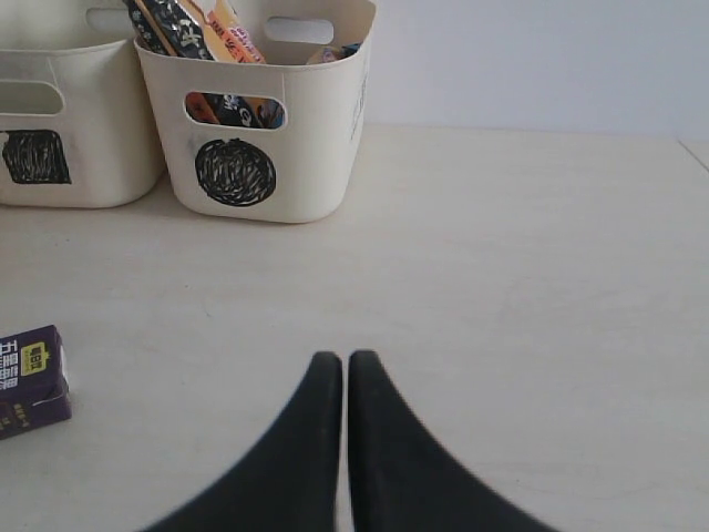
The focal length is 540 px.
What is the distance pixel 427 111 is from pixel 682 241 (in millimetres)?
307

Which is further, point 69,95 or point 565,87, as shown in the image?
point 565,87

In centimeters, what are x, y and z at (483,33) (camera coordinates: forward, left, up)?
(59.7, -14.2, 22.7)

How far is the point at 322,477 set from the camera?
71mm

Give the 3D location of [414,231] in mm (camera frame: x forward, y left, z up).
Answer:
(483, -55, 10)

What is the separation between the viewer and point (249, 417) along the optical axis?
0.319 m

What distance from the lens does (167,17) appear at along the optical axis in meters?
0.429

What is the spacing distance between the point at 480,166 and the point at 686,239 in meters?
0.203

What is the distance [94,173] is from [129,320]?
155 mm

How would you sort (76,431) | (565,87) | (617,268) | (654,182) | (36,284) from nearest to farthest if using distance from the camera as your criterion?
(76,431) < (36,284) < (617,268) < (654,182) < (565,87)

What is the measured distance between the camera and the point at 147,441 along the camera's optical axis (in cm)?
30.4

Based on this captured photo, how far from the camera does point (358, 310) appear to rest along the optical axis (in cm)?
39.6

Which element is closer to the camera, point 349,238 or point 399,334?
point 399,334

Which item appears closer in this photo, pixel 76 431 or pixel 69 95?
pixel 76 431

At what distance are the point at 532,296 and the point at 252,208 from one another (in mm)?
240

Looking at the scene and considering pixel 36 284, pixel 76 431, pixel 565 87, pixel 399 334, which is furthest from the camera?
pixel 565 87

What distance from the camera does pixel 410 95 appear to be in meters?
0.645

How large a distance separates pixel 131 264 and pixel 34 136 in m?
0.130

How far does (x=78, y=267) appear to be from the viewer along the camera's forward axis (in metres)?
0.427

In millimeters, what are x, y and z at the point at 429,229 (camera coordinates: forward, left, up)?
(485, -68, 11)

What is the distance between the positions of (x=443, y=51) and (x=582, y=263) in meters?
0.294

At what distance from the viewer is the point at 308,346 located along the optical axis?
1.201 ft

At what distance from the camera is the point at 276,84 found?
1.288 ft
